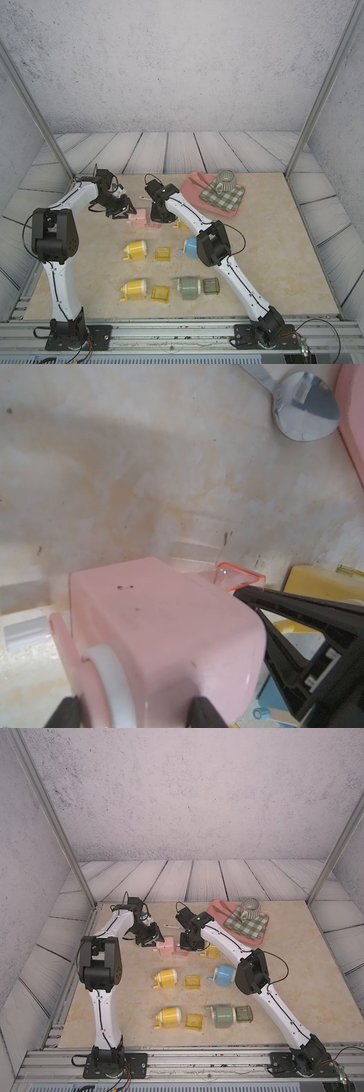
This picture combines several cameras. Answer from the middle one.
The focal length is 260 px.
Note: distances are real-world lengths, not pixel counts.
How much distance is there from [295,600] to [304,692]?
0.05 metres

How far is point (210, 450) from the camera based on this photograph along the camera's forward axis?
167 mm

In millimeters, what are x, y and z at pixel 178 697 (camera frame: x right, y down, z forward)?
(-2, 45, 85)

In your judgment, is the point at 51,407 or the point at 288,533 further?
the point at 288,533

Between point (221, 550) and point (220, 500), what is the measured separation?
37mm

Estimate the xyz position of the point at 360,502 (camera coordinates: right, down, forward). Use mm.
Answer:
(186, -44, 338)

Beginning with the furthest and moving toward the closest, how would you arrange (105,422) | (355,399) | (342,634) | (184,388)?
(355,399) → (342,634) → (184,388) → (105,422)

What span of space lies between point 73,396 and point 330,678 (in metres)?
0.18

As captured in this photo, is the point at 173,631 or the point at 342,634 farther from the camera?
the point at 342,634

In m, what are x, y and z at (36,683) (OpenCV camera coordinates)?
(-0.082, 0.074, 0.135)

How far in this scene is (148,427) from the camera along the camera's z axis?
0.13 meters

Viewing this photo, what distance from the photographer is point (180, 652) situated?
0.09 meters

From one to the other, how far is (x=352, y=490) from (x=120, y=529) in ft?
0.88

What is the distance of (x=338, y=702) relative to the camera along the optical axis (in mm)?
151

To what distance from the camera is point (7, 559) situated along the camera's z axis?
0.345 feet

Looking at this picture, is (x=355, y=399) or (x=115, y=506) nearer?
(x=115, y=506)

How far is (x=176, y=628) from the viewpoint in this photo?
98mm

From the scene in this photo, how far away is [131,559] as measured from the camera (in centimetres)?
15.2

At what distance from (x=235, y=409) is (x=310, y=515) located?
0.468 feet

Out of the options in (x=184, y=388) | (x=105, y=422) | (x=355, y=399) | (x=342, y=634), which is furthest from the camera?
(x=355, y=399)

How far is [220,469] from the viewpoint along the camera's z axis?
17.8cm

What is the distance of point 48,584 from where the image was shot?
0.12 metres

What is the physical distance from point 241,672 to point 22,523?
10.6cm
